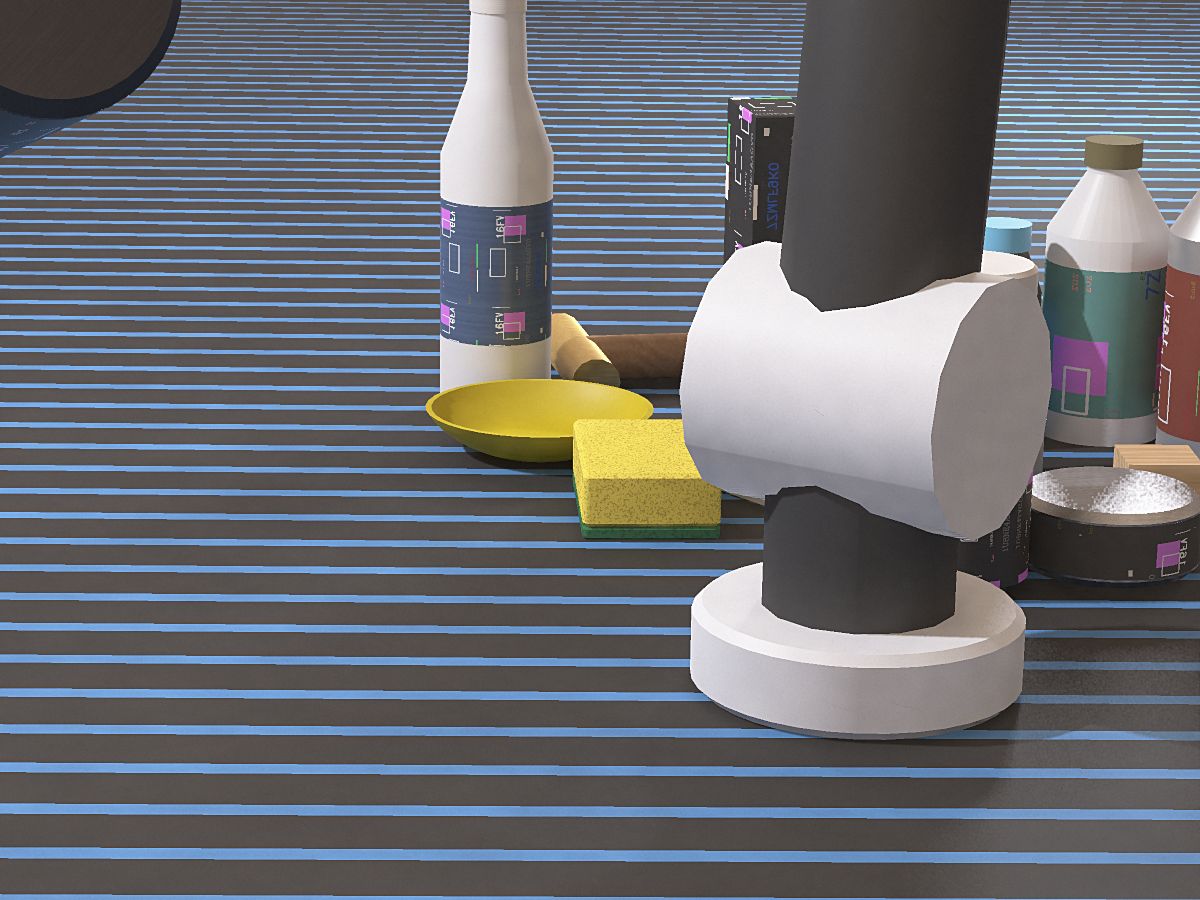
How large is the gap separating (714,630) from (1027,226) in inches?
17.46

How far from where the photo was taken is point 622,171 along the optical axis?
237.5 cm

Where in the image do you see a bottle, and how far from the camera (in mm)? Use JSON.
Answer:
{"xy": [1106, 301], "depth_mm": 1624}

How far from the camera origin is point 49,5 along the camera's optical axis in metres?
0.76

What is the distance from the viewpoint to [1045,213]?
2245 mm

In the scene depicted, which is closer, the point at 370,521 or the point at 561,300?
the point at 370,521

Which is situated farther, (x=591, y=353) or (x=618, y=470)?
(x=591, y=353)

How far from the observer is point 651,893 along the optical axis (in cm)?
108.0

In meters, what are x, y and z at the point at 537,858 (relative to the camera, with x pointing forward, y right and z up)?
(1.108, -0.022, -0.144)

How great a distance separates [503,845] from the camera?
1118 mm

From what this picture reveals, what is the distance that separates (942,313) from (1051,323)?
0.46 m

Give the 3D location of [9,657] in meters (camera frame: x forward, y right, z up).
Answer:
(1.301, -0.244, -0.086)

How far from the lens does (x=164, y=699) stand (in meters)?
1.26

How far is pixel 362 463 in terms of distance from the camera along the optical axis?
159.1cm

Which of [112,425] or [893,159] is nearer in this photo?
[893,159]

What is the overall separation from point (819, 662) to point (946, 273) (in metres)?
0.16

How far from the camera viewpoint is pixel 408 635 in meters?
1.34

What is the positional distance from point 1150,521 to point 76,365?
66.1 centimetres
